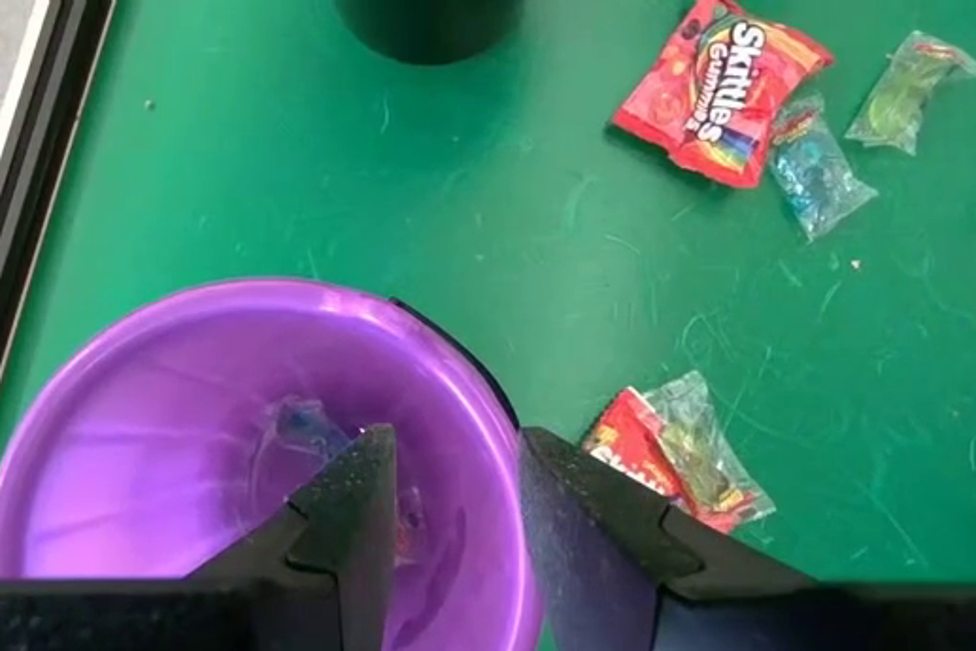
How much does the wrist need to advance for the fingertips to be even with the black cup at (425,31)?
That'd be 22.8 cm.

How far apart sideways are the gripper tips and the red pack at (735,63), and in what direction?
Maybe 15.5 cm to the right.

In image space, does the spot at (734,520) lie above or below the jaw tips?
The spot at (734,520) appears below the jaw tips in the frame.

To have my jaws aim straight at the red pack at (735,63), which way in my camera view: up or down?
I'd say up.

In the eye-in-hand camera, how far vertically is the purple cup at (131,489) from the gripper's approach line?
7.8 cm down in the wrist view.

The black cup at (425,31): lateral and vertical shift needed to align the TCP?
Just 0.1 cm to the left and 9.7 cm up.

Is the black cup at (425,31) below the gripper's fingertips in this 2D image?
No.

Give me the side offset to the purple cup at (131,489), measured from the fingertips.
That's 11.7 cm to the left.

